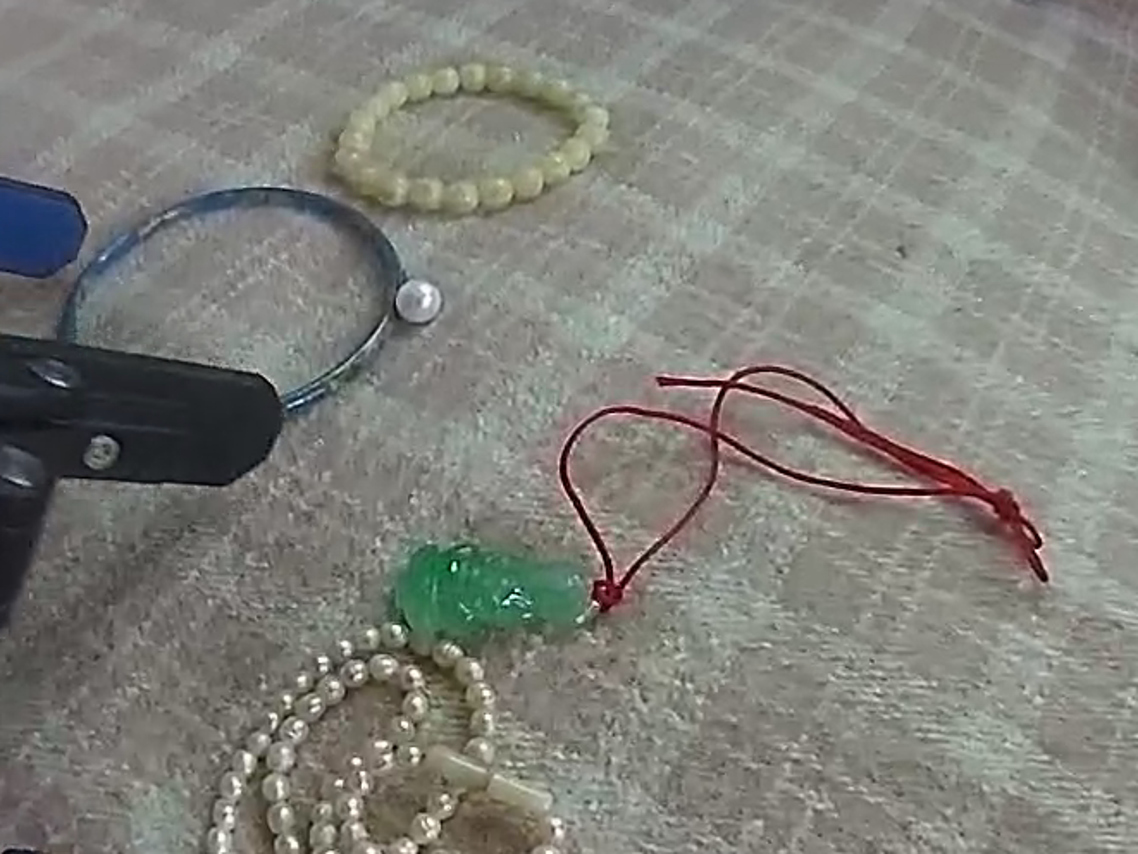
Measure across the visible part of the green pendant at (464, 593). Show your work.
Real span ≈ 3.1 cm
Endpoints: (392, 601), (590, 580)
Span in pixels = √((590 - 392)² + (601 - 580)²) = 199 px
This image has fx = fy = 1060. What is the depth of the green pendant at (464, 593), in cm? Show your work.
Depth = focal length × real span / span in pixels = 1060 × 3.1 / 199 = 16.5 cm
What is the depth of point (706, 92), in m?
0.245
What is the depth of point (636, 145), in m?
0.232
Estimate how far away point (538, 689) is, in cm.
15.9
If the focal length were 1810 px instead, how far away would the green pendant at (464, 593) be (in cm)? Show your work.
Depth = focal length × real span / span in pixels = 1810 × 3.1 / 199 = 28.2 cm
